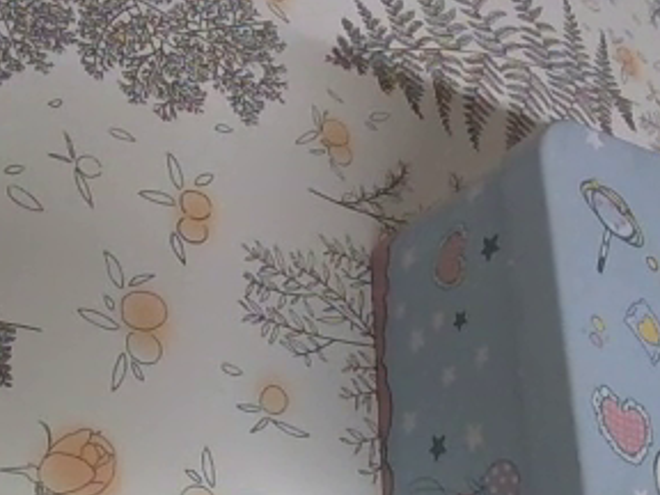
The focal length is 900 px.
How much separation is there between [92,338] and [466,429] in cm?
9.7

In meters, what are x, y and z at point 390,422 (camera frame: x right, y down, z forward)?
(0.017, 0.050, 0.254)

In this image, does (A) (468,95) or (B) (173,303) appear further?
(A) (468,95)

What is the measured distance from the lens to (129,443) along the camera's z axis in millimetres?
214

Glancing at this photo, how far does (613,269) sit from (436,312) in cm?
4.9

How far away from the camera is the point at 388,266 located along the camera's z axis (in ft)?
0.892

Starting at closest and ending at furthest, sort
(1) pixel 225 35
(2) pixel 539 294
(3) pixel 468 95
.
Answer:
1. (2) pixel 539 294
2. (1) pixel 225 35
3. (3) pixel 468 95

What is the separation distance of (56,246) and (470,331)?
108 mm

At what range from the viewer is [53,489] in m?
0.200

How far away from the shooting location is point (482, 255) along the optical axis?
233 mm

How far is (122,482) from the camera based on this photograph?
209mm

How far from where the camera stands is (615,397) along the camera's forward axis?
0.204m

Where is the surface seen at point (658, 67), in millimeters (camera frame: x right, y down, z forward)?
(149, -81, 422)

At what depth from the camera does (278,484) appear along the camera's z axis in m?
0.232

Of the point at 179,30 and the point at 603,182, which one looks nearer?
the point at 603,182

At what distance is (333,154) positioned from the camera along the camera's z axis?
0.289 meters

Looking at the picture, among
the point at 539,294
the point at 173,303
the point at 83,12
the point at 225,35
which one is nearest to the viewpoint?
the point at 539,294

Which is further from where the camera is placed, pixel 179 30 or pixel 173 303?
pixel 179 30

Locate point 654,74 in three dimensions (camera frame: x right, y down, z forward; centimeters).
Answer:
(14.5, -7.7, 41.7)

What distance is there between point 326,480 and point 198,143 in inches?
4.05

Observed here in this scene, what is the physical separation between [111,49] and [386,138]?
0.317 ft

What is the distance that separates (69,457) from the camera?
0.671ft

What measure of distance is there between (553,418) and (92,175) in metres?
0.132
